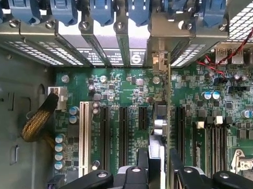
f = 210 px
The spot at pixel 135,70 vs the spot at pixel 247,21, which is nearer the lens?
spot at pixel 247,21
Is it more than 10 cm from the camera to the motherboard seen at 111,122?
Yep.
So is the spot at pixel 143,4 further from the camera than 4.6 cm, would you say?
Yep.
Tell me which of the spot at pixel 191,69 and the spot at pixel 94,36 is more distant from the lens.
spot at pixel 191,69
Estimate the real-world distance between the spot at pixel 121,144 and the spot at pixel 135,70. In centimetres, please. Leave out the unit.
8.3
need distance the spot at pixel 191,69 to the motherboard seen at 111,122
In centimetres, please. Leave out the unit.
10.8
